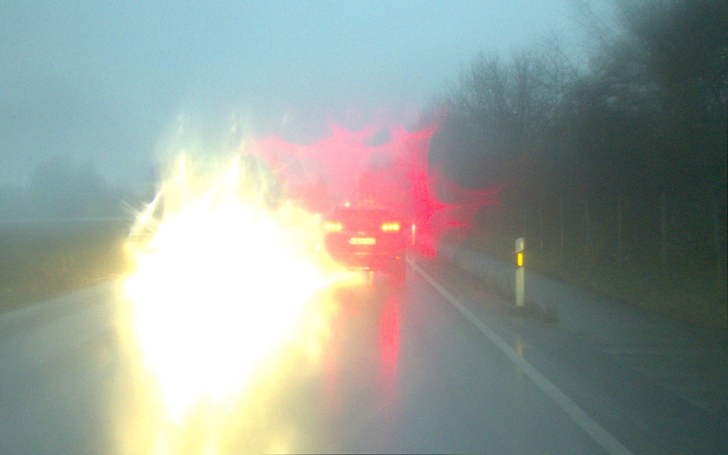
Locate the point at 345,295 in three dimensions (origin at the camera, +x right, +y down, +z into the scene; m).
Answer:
(-0.31, 1.36, 24.54)

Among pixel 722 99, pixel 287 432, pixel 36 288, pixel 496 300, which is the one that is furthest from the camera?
pixel 36 288

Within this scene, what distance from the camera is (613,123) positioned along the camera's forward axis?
1278 inches

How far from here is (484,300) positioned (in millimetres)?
21776

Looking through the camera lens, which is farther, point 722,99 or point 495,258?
point 722,99

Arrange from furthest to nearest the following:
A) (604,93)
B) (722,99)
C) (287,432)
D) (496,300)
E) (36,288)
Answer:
(604,93) → (36,288) → (722,99) → (496,300) → (287,432)

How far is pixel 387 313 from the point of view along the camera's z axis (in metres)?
24.5

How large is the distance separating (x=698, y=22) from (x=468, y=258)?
5.37 metres

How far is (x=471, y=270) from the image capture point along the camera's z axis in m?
20.2

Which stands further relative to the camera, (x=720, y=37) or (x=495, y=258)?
(x=720, y=37)

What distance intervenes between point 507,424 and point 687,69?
1629 centimetres

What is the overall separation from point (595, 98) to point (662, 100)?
299 centimetres

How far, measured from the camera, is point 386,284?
24.6 meters

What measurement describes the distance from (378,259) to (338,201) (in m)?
1.34

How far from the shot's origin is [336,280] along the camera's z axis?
964 inches

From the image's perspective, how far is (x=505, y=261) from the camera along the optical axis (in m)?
20.2

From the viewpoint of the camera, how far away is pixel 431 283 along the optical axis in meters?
24.5

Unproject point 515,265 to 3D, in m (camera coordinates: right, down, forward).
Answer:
(2.38, 0.66, 20.17)

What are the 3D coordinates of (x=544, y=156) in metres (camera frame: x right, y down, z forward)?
(7.04, -2.55, 50.12)

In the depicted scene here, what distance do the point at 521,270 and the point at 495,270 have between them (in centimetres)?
41

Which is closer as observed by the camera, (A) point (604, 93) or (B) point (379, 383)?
(B) point (379, 383)

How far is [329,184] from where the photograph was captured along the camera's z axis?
24610mm

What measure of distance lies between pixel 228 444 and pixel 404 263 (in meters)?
16.2
